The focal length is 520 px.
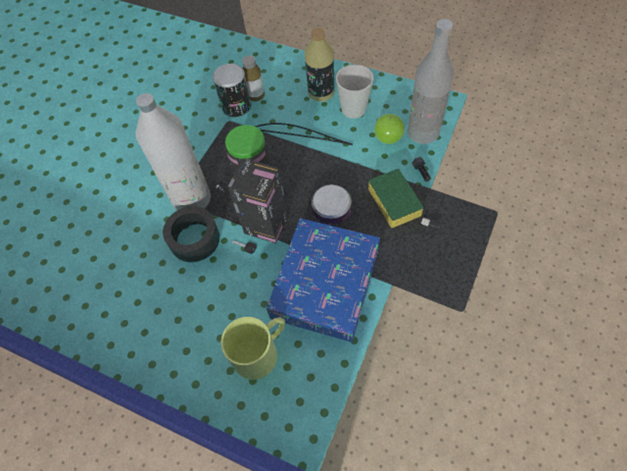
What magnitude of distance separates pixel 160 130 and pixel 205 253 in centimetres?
27.6

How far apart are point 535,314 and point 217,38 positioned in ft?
4.542

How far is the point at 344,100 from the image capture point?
1.214 meters

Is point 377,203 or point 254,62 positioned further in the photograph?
point 254,62

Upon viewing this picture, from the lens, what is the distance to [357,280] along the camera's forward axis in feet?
3.256

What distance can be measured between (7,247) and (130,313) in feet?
1.116

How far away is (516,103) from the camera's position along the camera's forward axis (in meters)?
2.306

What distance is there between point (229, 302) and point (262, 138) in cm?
35.0

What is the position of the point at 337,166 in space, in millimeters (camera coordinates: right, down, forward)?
(55, -158, 1197)

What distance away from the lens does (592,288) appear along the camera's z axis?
1.872 metres

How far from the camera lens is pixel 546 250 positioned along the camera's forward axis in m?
1.954

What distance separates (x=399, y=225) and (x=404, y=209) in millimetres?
40

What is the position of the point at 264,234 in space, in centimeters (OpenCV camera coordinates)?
(-10.3, -0.3, 108.7)

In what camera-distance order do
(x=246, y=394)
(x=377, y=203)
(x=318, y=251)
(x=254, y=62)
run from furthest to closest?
1. (x=254, y=62)
2. (x=377, y=203)
3. (x=318, y=251)
4. (x=246, y=394)

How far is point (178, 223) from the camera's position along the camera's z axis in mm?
1112

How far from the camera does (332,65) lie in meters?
1.218

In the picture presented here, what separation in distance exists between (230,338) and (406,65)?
189.1 cm

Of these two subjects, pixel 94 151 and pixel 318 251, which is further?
pixel 94 151

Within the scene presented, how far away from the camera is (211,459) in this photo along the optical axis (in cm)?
166.4

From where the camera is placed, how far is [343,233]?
1.044 m

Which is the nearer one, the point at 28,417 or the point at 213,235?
the point at 213,235

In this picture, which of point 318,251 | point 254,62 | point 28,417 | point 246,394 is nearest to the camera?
point 246,394

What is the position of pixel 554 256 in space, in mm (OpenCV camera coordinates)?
(897, 78, 1941)
